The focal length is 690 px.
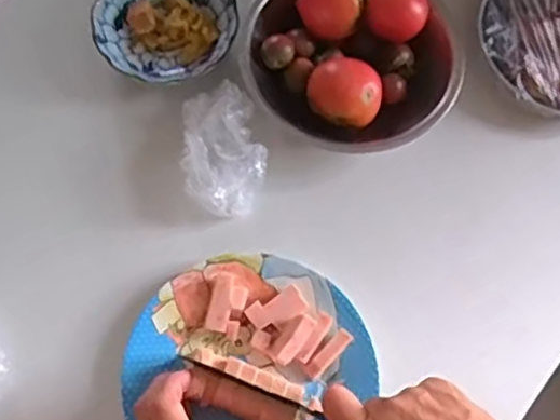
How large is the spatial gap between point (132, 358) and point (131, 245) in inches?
3.91

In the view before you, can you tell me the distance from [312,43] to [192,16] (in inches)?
4.39

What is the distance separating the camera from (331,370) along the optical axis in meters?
0.54

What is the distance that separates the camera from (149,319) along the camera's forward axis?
538 millimetres

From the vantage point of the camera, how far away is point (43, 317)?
0.55 metres

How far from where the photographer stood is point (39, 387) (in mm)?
523

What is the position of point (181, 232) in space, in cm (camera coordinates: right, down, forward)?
(-8.2, 1.9, 57.3)

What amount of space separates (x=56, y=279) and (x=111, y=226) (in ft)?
0.21

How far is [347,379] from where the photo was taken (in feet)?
1.74

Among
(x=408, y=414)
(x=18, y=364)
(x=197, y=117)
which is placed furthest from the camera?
(x=197, y=117)

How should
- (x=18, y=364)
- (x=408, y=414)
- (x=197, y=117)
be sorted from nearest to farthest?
(x=408, y=414) < (x=18, y=364) < (x=197, y=117)

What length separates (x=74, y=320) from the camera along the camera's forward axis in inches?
21.54

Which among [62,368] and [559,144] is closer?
[62,368]

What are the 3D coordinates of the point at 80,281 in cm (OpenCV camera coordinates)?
(-16.6, 5.9, 56.3)

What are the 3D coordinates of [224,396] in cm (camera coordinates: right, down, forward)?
(-4.0, 13.4, 49.5)

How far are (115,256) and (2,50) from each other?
0.21 m

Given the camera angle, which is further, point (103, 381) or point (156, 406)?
point (103, 381)

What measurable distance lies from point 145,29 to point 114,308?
249 mm

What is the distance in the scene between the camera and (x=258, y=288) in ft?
1.79

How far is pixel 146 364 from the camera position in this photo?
523mm

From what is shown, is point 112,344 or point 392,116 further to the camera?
point 392,116

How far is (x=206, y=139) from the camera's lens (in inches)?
22.33

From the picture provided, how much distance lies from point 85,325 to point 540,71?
442 millimetres
